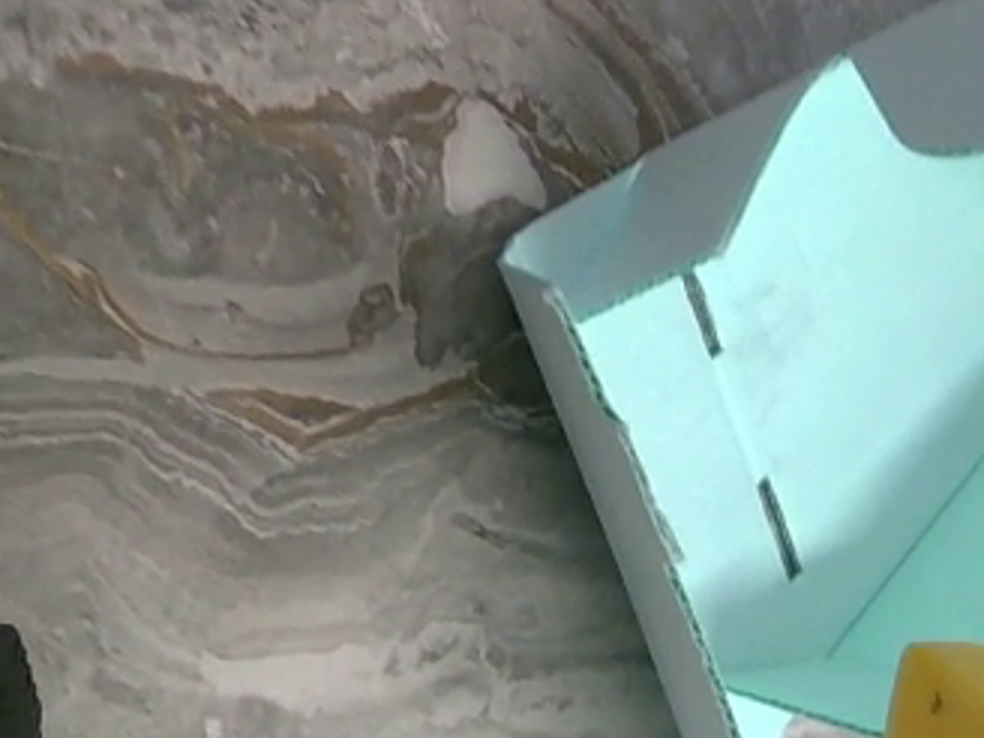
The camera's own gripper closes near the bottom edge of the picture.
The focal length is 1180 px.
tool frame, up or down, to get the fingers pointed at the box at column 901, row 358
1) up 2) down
2
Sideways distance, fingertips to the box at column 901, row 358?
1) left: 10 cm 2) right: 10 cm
2
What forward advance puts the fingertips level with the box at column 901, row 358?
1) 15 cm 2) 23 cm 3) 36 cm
1
